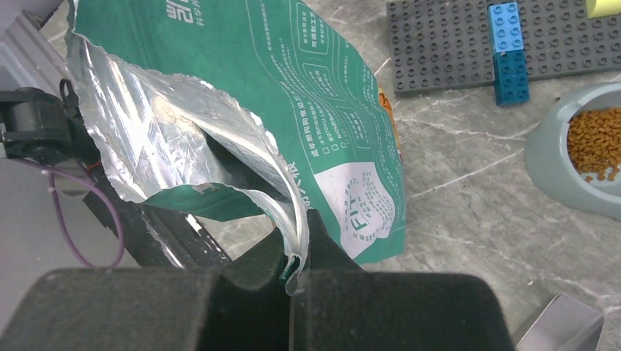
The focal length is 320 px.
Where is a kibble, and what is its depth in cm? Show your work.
Pixel: (594, 135)
Endpoints: (594, 110), (594, 172)
Apparent size = 172 - 110 = 62 px
Real size ≈ 7.6 cm
Distance from the camera = focal length * real size / apparent size = 320 * 7.6 / 62 = 39.2 cm
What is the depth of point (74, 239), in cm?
52.1
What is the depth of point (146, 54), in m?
0.13
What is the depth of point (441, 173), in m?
0.43
